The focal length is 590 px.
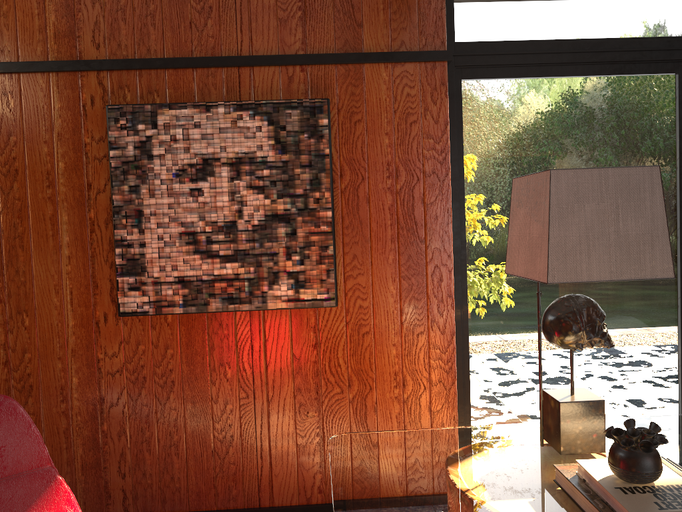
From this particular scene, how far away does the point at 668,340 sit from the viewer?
2705 mm

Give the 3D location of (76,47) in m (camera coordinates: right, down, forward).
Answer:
(-1.09, -0.86, 2.44)

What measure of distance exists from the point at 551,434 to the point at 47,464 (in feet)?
4.01

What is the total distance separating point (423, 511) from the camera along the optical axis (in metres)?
1.27

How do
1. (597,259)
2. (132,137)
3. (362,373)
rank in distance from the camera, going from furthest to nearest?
(362,373) > (132,137) > (597,259)

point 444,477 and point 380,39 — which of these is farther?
point 380,39

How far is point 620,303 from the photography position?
106 inches

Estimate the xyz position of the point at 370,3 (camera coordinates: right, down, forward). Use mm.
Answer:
(125, -1062, 2487)

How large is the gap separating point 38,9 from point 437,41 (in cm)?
166

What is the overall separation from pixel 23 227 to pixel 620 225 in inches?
88.9

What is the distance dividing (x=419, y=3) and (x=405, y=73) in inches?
11.8

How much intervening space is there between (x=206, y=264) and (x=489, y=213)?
1256 mm

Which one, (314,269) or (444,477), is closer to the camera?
(444,477)

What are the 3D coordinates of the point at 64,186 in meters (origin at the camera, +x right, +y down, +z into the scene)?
(-1.16, -0.29, 2.47)

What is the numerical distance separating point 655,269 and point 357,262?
1.31 meters

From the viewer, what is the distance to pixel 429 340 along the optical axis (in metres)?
2.57

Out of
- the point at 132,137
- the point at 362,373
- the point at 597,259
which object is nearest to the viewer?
the point at 597,259

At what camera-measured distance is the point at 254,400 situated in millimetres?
2549

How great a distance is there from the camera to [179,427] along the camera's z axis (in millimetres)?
2539

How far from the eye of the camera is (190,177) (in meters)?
2.42

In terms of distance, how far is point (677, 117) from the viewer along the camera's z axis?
2.65 m

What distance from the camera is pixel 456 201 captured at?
2.61 metres
